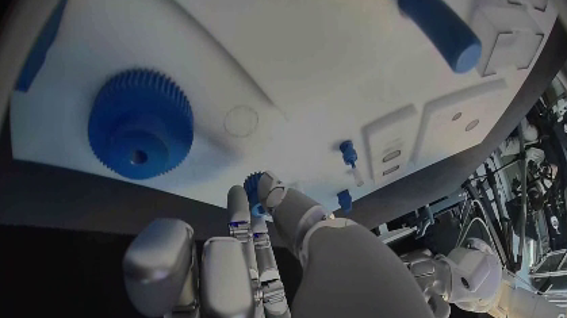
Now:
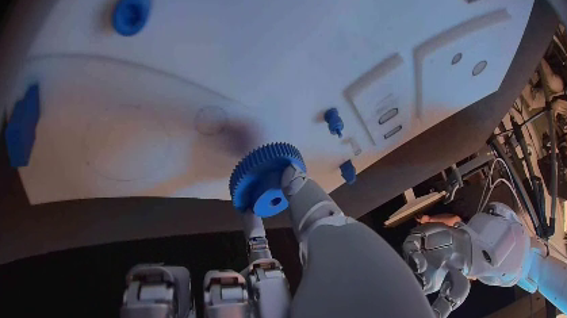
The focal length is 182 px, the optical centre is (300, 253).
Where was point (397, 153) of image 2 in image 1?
[386, 189]
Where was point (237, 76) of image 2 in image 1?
[288, 87]
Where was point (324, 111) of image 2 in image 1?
[340, 142]
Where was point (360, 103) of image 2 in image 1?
[373, 141]
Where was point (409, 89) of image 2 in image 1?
[413, 136]
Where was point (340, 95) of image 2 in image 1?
[358, 130]
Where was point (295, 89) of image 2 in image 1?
[325, 116]
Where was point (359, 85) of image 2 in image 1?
[376, 125]
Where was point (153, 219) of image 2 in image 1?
[145, 214]
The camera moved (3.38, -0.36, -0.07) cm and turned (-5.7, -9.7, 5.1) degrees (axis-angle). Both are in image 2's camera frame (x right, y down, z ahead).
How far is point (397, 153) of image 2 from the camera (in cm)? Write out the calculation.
Same point in image 1: (386, 189)
Lens distortion: too large to triangulate
Depth ≈ 26.9 cm
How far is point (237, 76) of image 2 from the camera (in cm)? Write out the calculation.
Same point in image 1: (288, 87)
Lens distortion: too large to triangulate
Depth ≈ 7.6 cm
